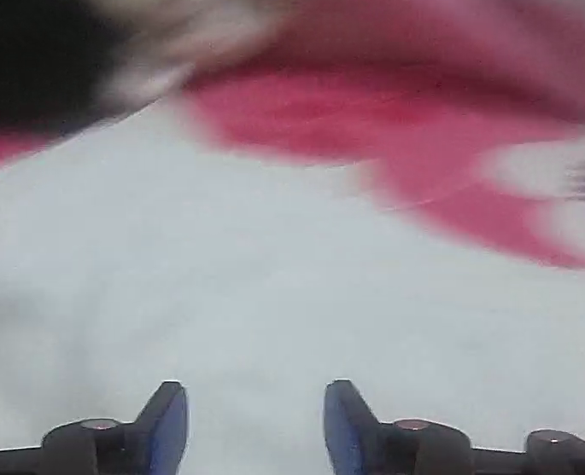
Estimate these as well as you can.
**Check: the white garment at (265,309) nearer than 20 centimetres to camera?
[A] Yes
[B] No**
B

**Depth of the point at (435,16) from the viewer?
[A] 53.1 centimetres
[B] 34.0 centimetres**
A

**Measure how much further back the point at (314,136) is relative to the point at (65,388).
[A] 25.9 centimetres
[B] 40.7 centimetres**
A

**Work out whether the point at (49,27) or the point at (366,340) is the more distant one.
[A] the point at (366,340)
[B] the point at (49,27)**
B

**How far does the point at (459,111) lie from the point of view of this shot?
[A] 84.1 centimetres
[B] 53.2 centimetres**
B

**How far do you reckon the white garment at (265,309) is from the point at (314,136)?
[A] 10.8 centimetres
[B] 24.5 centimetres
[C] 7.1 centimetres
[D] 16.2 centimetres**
B

